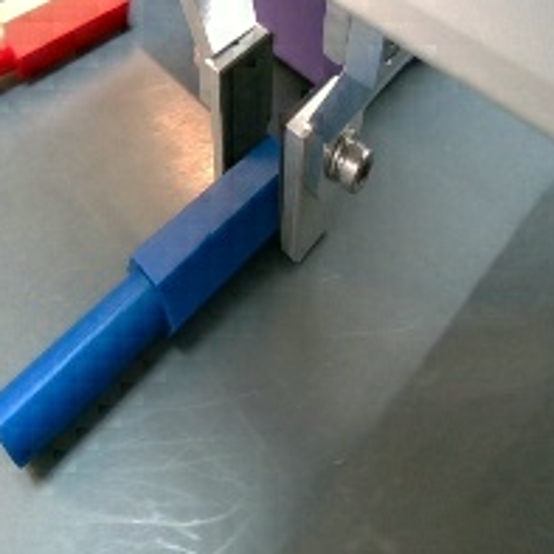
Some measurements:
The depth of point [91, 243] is 14 centimetres.
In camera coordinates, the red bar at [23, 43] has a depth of 17 centimetres.
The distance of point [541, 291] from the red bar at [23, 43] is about 20 centimetres.
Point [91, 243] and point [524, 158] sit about 16 centimetres from each other.
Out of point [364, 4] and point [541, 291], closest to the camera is point [364, 4].
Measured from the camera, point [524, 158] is 18 centimetres away.
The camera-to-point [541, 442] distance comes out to 8 centimetres.
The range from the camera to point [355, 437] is 12 centimetres.
